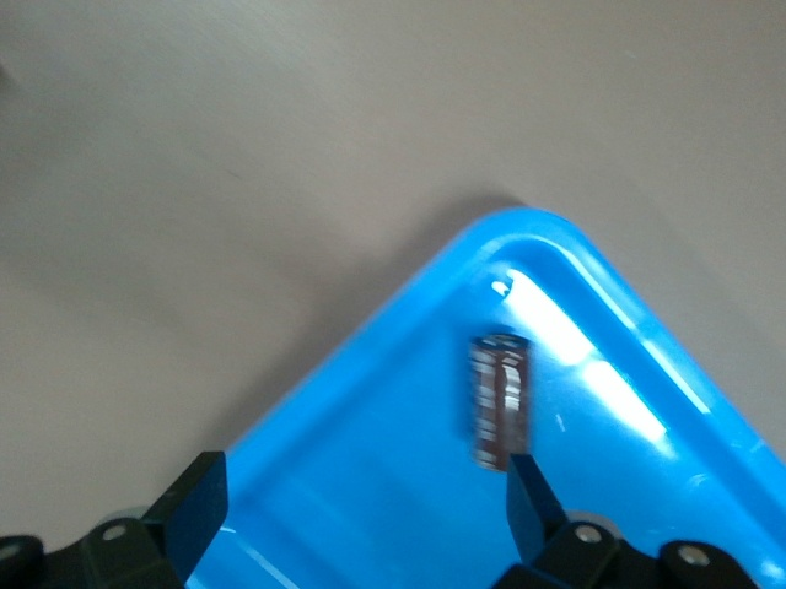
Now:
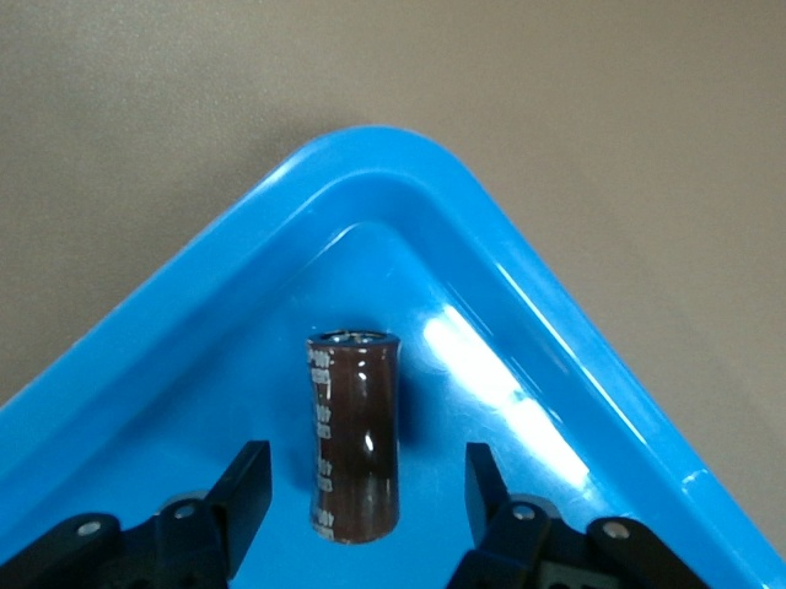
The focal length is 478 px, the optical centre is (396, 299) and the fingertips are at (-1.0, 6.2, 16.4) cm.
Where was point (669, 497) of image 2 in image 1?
[731, 458]
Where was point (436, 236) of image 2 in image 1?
[555, 271]
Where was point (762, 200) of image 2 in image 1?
out of view
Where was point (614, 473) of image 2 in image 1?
[685, 433]
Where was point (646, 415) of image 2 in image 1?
[710, 394]
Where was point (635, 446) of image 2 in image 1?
[699, 416]
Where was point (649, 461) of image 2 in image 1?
[711, 428]
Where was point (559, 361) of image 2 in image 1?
[641, 354]
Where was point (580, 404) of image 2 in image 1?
[656, 383]
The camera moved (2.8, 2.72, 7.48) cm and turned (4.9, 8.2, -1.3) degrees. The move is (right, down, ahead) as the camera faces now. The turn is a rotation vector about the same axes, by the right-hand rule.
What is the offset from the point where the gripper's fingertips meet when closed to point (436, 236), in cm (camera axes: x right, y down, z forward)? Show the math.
Same point in image 1: (555, 271)
Lens distortion: small
Without the rotation = (555, 271) rotated by (-4.9, -8.2, 1.3) degrees = (482, 315)
Parallax in y = 315 - 236 = 79 px
Pixels from centre = 315 - 299 = 16 px
Depth = (focal length * move down - pixels from centre * move ahead) / parallax = (478 * 2.72 - 16 * 7.48) / 79 = (1300.16 - 119.68) / 79 = 1180.48 / 79 = 14.9 cm
Right of the camera = (x - centre x) * depth / focal length = (436 - 396) * 14.9 / 478 = 1.2 cm
Down from the camera = (y - centre y) * depth / focal length = (236 - 299) * 14.9 / 478 = -2.0 cm
Offset = (right, down, depth) - fingertips = (1.2, -2.0, 14.9) - (-1.0, 6.2, 16.4) = (2.2, -8.2, -1.5) cm
Between the fingers? no
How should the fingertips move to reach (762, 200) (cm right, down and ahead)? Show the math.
Same point in image 1: out of view, so can't triangulate
Estimated depth ≈ 18.5 cm
Right of the camera ≈ 14.3 cm
Down from the camera ≈ -3.9 cm
Offset = (right, down, depth) - fingertips = (14.3, -3.9, 18.5) - (-1.0, 6.2, 16.4) = (15.3, -10.1, 2.1) cm
Between the fingers? no
